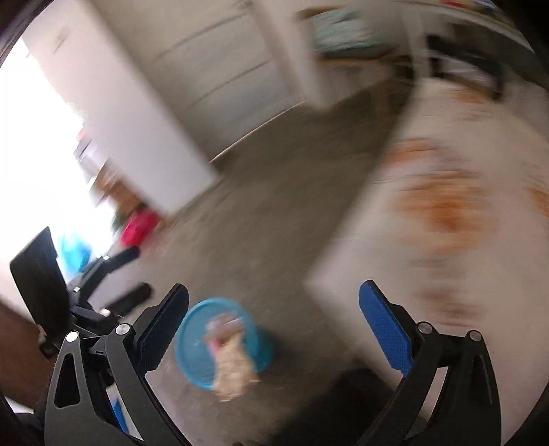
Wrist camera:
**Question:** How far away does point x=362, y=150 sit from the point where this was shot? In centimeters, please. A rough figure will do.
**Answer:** about 93 centimeters

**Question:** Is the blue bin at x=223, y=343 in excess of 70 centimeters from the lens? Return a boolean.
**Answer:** false

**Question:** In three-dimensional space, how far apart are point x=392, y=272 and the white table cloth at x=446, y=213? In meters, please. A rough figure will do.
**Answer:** about 0.10 meters

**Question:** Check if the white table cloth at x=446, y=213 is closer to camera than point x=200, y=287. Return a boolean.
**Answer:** true

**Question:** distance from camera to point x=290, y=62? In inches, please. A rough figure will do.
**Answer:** about 43 inches

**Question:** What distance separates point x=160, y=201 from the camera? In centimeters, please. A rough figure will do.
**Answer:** about 115 centimeters

